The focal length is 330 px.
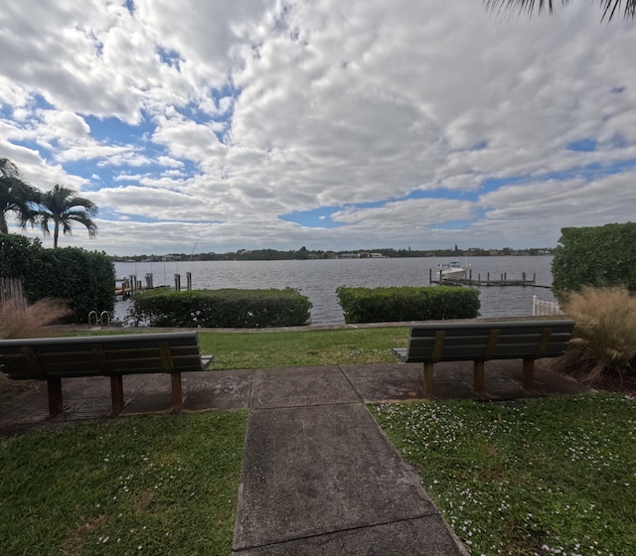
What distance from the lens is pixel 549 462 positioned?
266 centimetres

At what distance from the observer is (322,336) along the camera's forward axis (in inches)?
305

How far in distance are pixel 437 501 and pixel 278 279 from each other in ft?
148

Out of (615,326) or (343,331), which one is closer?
(615,326)

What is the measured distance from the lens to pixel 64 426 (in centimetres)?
332

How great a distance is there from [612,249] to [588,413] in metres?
8.28

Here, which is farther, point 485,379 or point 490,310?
point 490,310

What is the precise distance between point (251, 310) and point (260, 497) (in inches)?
325

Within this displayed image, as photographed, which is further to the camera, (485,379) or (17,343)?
(485,379)

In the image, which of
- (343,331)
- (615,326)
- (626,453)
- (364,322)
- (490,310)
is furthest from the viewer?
(490,310)

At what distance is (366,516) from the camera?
2104mm

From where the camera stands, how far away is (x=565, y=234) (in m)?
10.9

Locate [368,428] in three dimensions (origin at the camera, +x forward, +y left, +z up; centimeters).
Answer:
(317, -48, -143)

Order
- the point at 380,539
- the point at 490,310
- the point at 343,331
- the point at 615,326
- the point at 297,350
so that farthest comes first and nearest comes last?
the point at 490,310
the point at 343,331
the point at 297,350
the point at 615,326
the point at 380,539

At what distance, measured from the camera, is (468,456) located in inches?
107

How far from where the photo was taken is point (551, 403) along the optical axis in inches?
146

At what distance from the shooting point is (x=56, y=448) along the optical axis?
2932 mm

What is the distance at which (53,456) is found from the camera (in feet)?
9.25

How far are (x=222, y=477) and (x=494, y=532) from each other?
1830 mm

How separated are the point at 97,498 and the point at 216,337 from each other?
5.85m

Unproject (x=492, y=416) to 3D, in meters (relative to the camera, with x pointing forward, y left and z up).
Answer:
(3.43, -1.79, -1.42)

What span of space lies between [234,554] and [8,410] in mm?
3558

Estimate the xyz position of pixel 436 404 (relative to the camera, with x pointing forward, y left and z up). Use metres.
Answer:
(3.64, -1.30, -1.38)
